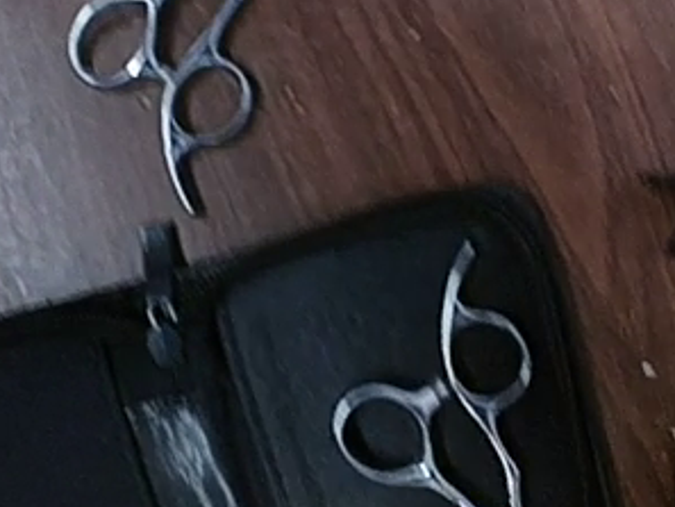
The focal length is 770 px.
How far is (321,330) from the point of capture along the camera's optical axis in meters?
0.200

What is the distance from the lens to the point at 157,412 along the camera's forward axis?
0.197m

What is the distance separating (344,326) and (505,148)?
2.60 inches

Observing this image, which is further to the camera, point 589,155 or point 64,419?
point 589,155

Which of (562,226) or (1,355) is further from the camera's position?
(562,226)

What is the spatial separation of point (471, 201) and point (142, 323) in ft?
0.301

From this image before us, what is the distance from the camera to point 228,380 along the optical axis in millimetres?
199

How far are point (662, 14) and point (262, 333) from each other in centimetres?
15.0

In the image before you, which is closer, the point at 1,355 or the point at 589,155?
the point at 1,355

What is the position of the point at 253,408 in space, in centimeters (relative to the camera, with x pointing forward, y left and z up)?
(20.0, 2.2, -4.1)

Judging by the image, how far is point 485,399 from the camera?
0.643 ft

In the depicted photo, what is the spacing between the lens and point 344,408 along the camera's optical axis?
0.636 ft

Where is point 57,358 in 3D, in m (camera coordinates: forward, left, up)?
(0.190, 0.072, -0.028)

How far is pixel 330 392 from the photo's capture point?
0.653ft

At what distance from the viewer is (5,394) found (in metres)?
0.183

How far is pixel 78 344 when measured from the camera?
0.193 metres

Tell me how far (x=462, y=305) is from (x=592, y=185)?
52 mm

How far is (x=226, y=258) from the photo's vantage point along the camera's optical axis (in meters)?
0.203

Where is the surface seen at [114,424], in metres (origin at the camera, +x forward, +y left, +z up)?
(0.194, 0.058, -0.046)

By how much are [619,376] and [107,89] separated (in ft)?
0.547

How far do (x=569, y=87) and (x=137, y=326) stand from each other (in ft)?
0.446
